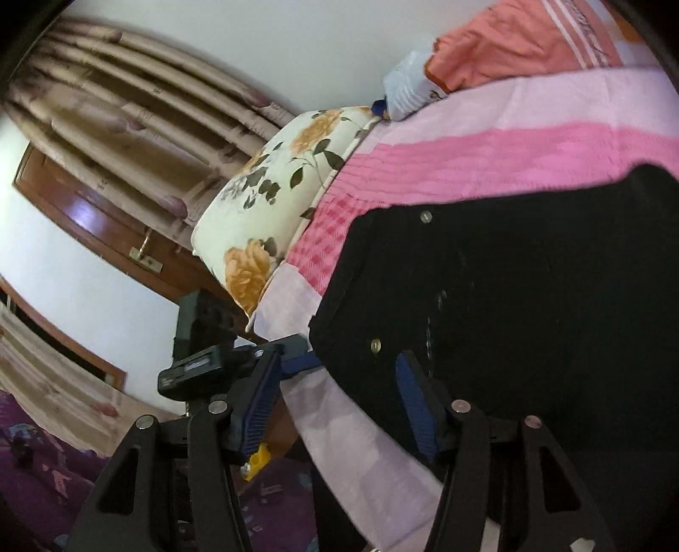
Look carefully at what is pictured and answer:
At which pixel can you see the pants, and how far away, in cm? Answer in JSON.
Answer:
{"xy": [531, 297], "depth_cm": 12.4}

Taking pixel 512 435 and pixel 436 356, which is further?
pixel 436 356

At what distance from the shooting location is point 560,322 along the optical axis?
0.343 feet

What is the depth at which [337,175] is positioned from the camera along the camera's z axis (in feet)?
1.82

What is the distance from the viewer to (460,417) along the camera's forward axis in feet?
0.23

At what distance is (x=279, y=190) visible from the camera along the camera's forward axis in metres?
0.59

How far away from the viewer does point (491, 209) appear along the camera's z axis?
164mm

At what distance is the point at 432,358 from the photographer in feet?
0.55

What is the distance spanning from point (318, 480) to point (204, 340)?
18.6 centimetres

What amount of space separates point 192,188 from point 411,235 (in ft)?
3.21

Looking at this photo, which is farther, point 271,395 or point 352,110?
point 352,110

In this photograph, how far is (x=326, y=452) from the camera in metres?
0.21

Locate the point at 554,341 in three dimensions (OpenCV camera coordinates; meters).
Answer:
(0.118, 0.029, 0.105)

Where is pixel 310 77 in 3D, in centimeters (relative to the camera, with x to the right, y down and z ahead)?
(-9.1, -70.2, 66.0)

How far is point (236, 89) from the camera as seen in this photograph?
0.76m

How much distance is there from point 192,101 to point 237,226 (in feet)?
2.14

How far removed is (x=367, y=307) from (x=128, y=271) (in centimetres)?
116.6

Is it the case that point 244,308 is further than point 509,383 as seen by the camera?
Yes
